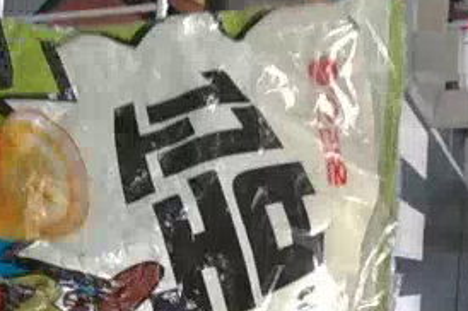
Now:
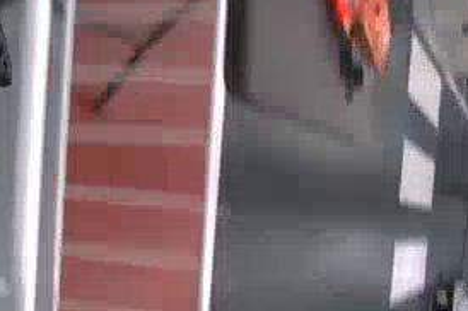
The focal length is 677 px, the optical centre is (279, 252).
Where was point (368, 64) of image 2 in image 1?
hidden
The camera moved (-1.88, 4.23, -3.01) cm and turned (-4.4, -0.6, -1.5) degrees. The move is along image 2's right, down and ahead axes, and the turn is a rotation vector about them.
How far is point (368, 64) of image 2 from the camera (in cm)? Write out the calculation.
In image 1: hidden, so can't triangulate
Estimated depth ≈ 144.7 cm
